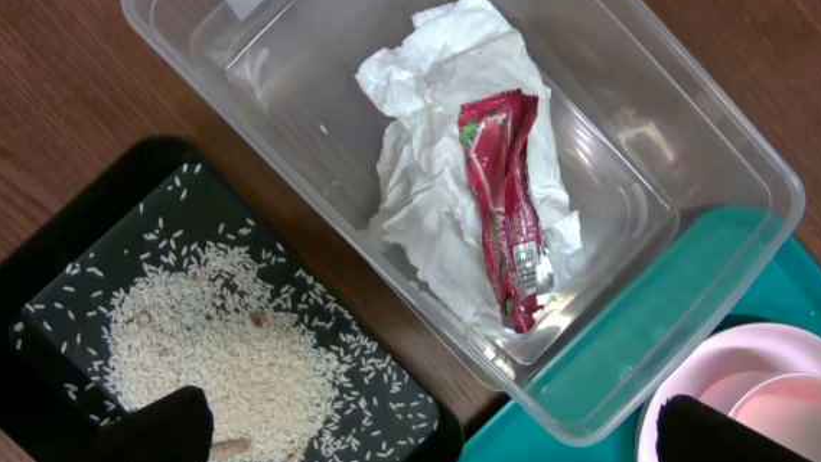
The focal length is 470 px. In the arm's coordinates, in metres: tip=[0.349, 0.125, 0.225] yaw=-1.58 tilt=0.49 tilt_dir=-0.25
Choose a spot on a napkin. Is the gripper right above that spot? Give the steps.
Napkin: pixel (436, 159)
Going straight down, the gripper lands at: (392, 302)
Offset right in the image ≈ 0.022 m
Offset up in the image ≈ 0.088 m
Image right, in the arm's axes = (cos(yaw), sin(yaw)) = (cos(-1.58), sin(-1.58)) = (-0.009, -1.000)
Image up, in the arm's axes = (-sin(yaw), cos(yaw)) = (1.000, -0.009)
Move = offset right · image right + offset up · image up = 0.022 · (-0.009, -1.000) + 0.088 · (1.000, -0.009) = (0.088, -0.023) m
Target = tip + move = (0.349, 0.125) + (0.088, -0.023) = (0.437, 0.102) m
Length of the move = √(0.088² + (-0.023)²) = 0.091 m
Lined up (within 0.02 m)? 0.091 ≥ 0.02, so no
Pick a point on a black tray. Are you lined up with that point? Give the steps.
Black tray: pixel (61, 305)
Going straight down, the gripper lands at: (392, 302)
Offset right in the image ≈ -0.213 m
Offset up in the image ≈ -0.002 m
Image right, in the arm's axes = (cos(yaw), sin(yaw)) = (cos(-1.58), sin(-1.58)) = (-0.009, -1.000)
Image up, in the arm's axes = (-sin(yaw), cos(yaw)) = (1.000, -0.009)
Move = offset right · image right + offset up · image up = -0.213 · (-0.009, -1.000) + (-0.002) · (1.000, -0.009) = (0.000, 0.213) m
Target = tip + move = (0.349, 0.125) + (0.000, 0.213) = (0.349, 0.338) m
Length of the move = √(0.000² + 0.213²) = 0.213 m
Lined up (within 0.02 m)? 0.213 ≥ 0.02, so no
